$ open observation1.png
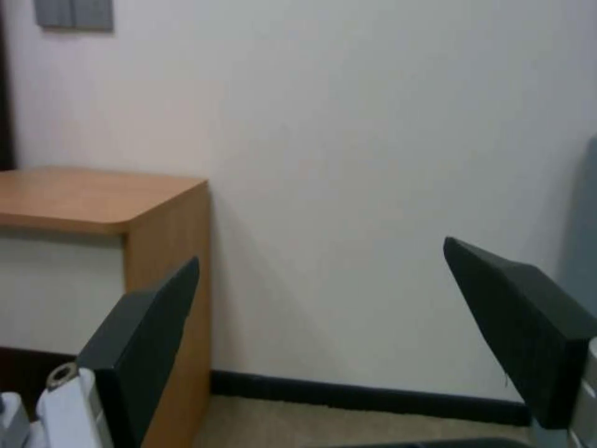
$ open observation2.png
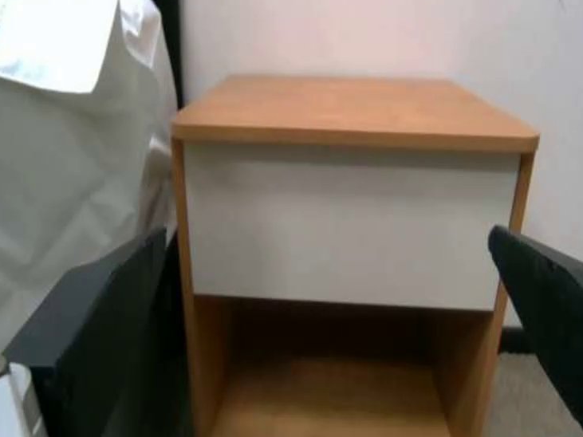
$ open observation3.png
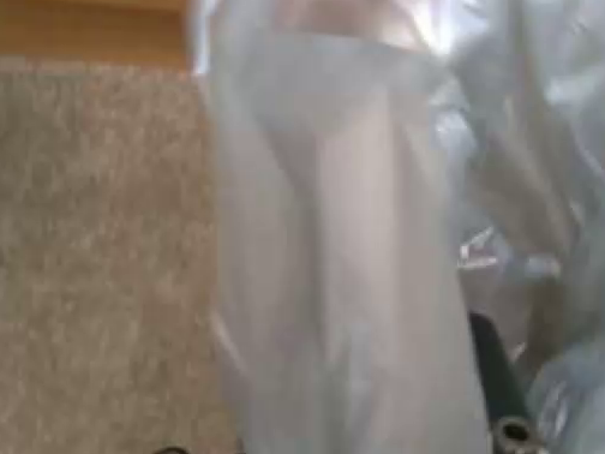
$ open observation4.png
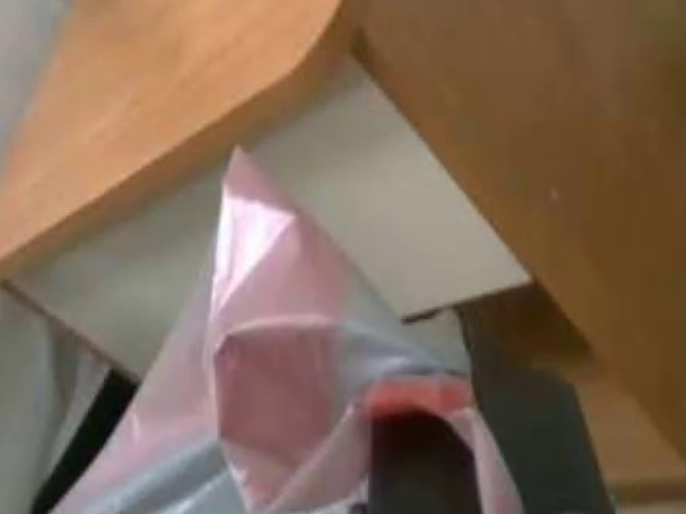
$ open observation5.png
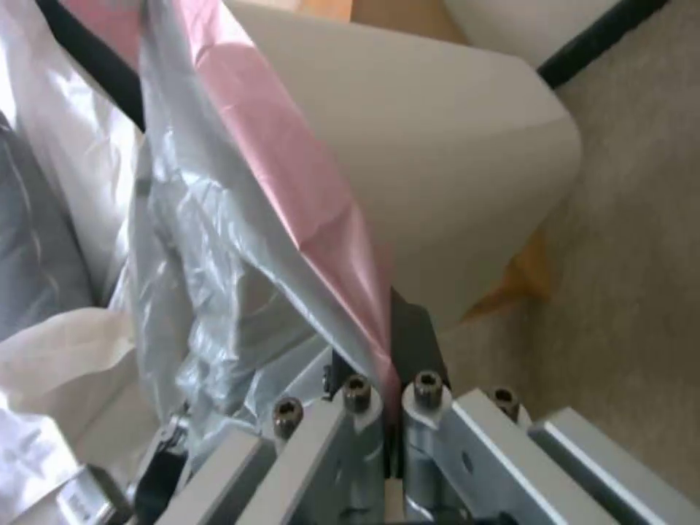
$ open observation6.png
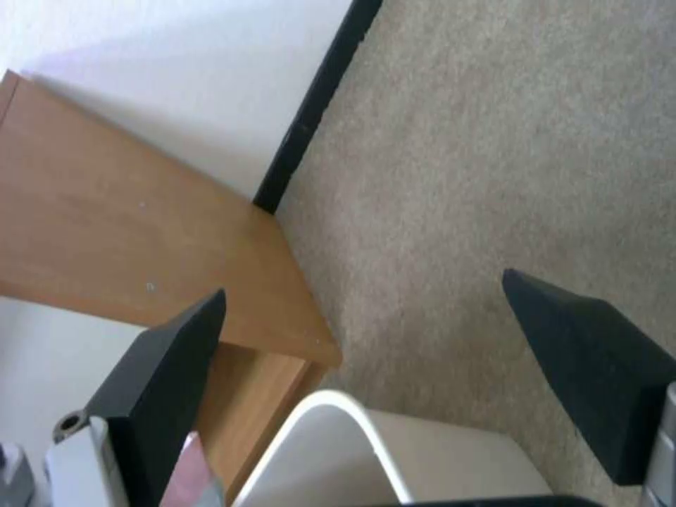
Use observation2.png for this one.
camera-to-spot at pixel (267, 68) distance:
72cm
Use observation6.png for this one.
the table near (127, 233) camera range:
39cm
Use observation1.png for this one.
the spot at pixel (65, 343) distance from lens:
44cm
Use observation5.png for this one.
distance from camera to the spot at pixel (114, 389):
47cm
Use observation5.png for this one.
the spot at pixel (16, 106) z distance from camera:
61cm
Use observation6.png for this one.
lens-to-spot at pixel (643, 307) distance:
33cm
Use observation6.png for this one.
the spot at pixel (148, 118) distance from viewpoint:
56cm
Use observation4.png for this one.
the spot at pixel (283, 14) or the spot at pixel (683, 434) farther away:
the spot at pixel (683, 434)
